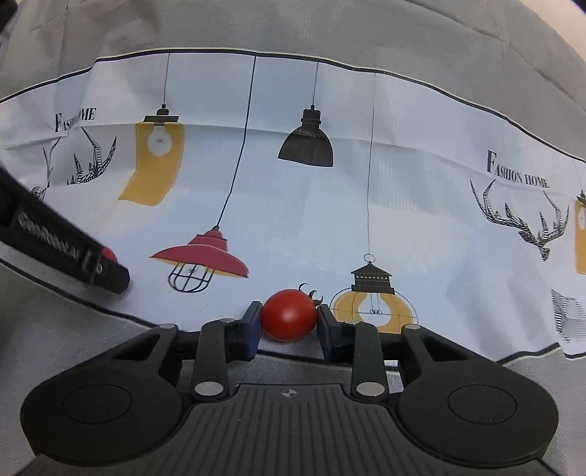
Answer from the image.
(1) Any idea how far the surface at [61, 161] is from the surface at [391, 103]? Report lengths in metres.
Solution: Approximately 0.426 metres
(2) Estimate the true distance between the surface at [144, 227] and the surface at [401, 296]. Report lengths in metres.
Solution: Approximately 0.230 metres
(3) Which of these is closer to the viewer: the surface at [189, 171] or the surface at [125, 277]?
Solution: The surface at [125, 277]
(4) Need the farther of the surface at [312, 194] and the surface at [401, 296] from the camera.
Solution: The surface at [312, 194]
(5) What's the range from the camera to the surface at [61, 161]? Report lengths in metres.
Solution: Approximately 0.263 metres
